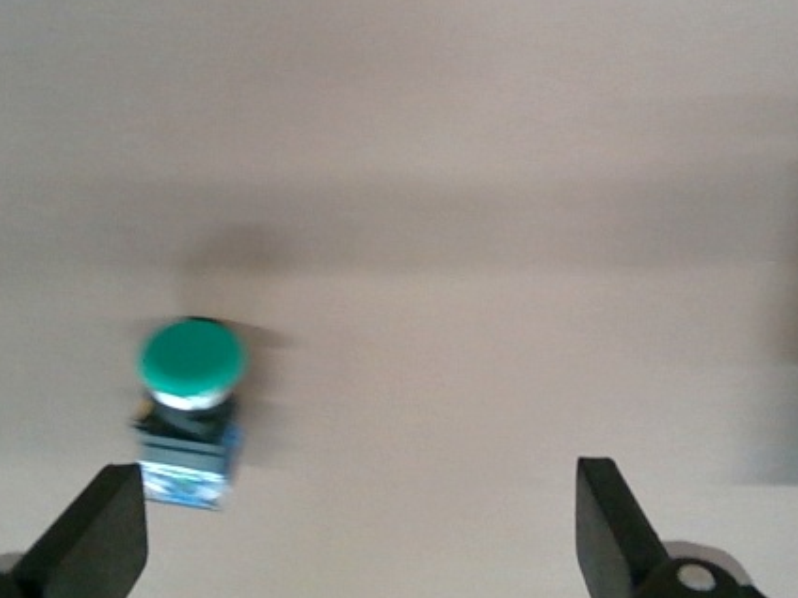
- distance from fingertips to the green button at (192, 358) (centimetres): 13.4
